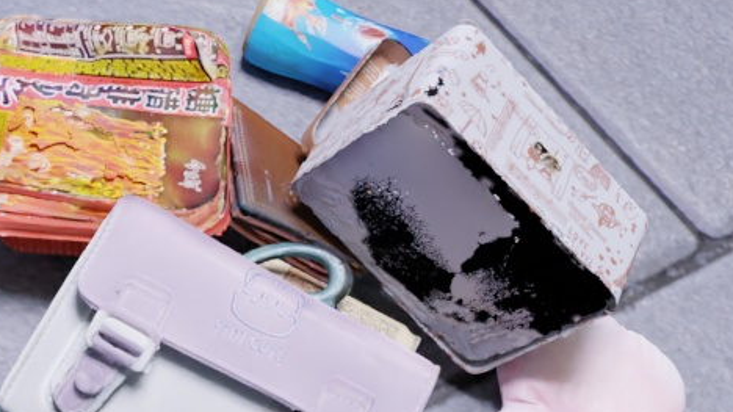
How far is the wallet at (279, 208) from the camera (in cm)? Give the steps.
Endpoints: (235, 100), (361, 273)
Physical size ≈ 13.6 cm
Size in pixels = √((361 - 235)² + (273 - 100)²) = 214 px
Focal length ≈ 1440 px
Depth = focal length × physical size / size in pixels = 1440 × 13.6 / 214 = 91.5 cm
